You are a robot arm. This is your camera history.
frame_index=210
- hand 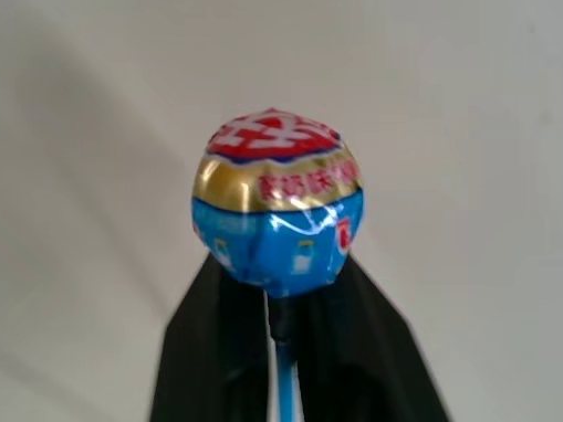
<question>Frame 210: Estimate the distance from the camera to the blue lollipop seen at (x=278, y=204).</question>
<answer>0.065 m</answer>
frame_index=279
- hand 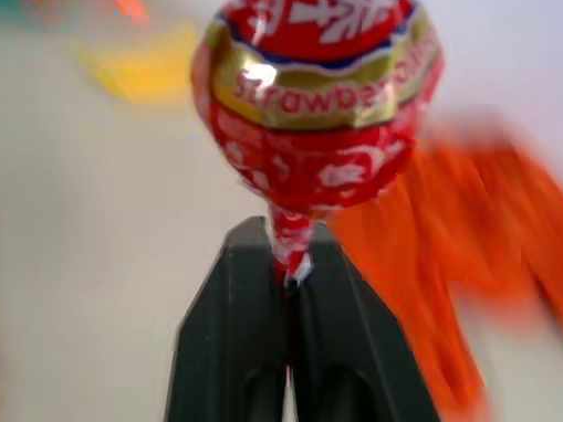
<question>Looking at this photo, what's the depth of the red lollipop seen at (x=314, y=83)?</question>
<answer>0.057 m</answer>
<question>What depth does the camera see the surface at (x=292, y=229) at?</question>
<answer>0.067 m</answer>
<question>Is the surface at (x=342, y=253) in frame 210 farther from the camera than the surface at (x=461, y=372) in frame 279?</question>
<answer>no</answer>
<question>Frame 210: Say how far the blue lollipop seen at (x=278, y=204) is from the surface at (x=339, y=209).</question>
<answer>0.010 m</answer>
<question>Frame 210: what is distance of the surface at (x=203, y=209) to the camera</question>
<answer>0.070 m</answer>
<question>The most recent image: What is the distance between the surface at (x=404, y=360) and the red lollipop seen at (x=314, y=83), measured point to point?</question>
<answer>0.040 m</answer>
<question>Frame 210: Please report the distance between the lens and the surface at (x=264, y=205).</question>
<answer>0.065 m</answer>
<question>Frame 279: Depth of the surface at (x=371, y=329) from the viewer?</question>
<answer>0.065 m</answer>
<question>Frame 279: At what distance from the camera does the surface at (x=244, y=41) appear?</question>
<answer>0.059 m</answer>
